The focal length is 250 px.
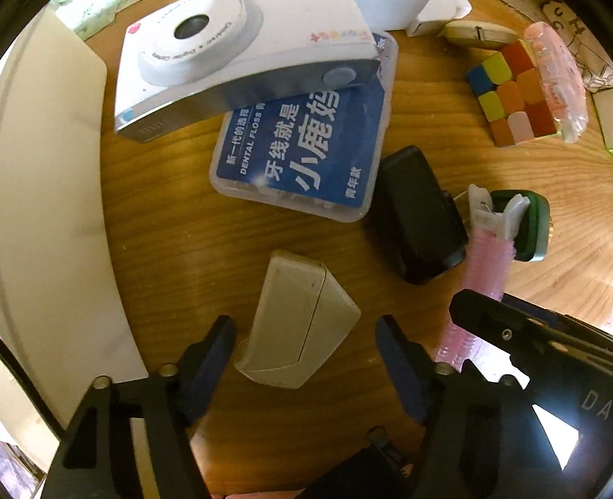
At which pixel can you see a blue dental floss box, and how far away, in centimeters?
(302, 144), 8.1 centimeters

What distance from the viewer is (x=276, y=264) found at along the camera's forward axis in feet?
0.325

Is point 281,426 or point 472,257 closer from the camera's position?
point 472,257

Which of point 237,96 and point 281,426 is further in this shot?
point 281,426

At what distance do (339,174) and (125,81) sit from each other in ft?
0.282

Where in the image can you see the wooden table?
(172,275)

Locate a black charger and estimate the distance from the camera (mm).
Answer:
(420, 218), 101 mm

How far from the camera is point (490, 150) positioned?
122 millimetres

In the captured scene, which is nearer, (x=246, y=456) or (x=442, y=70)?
(x=442, y=70)

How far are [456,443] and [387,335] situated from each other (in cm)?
6.0

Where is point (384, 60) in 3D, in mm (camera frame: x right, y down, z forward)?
(32, -78, 78)

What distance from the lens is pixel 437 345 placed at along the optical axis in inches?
5.69

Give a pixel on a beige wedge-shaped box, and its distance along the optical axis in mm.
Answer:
(298, 328), 104 mm

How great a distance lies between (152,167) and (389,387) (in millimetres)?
198

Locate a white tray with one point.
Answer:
[38,185]

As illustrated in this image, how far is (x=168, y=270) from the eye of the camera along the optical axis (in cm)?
11.8

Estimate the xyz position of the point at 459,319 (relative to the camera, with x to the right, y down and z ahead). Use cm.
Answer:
(7.5, 3.4, 10.3)

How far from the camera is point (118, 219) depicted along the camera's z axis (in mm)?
109

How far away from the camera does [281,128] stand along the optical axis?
0.080 m

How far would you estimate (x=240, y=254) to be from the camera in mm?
120

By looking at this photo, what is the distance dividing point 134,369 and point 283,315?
96 millimetres

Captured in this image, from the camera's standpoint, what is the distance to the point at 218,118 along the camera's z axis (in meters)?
0.106

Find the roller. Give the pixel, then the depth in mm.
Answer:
(485, 259), 100 mm
